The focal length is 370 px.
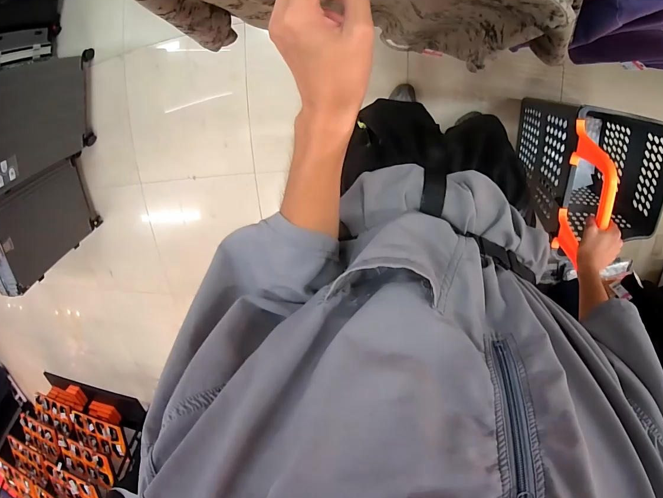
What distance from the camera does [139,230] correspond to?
161.5 cm

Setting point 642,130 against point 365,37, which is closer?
point 365,37

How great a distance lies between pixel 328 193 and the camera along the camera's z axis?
290 mm

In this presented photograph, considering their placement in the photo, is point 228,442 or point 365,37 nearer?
point 228,442

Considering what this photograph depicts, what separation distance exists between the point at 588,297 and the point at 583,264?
70 millimetres

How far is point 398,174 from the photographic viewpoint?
1.183 feet

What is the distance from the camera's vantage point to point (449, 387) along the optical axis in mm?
213

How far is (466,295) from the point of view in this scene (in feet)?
0.906

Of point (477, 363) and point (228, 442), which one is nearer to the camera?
point (228, 442)

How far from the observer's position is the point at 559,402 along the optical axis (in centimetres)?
18.6

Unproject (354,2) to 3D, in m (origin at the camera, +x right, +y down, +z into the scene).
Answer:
(0.007, -0.165, 0.205)

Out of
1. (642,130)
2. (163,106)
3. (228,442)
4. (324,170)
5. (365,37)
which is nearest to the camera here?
(228,442)

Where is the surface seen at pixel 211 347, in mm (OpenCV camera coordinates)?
(-96, 75, 267)

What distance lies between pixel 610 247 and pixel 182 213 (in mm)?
1559

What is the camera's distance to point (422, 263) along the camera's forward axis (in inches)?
10.60

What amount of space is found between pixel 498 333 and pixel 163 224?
160.1 centimetres

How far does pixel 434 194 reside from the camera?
0.354 meters

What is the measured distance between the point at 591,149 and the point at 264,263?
2.018 ft

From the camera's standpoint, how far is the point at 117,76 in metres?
1.250

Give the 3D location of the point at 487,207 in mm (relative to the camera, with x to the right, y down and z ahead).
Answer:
(164, -44, 358)

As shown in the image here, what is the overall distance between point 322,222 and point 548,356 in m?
0.210

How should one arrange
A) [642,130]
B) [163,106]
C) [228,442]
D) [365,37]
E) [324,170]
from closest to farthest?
[228,442]
[365,37]
[324,170]
[642,130]
[163,106]

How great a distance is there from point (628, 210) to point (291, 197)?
3.856 feet
